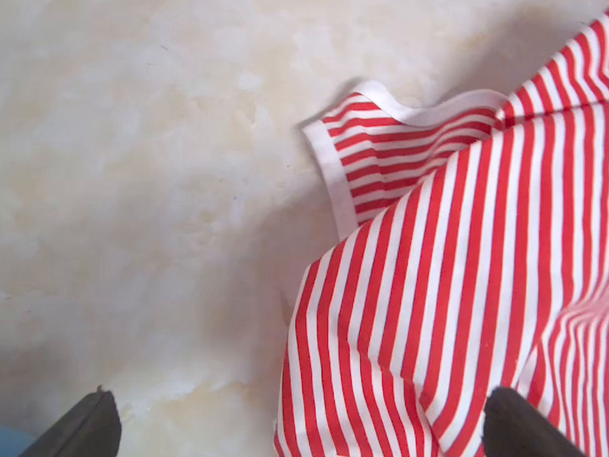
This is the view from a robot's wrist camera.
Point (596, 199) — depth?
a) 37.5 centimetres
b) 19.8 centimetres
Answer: b
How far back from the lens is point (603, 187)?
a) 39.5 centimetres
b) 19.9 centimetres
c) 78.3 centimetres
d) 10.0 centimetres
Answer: b
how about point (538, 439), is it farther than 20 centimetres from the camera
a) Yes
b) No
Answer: b
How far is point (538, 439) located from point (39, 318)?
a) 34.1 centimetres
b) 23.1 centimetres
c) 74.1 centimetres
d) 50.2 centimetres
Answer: b
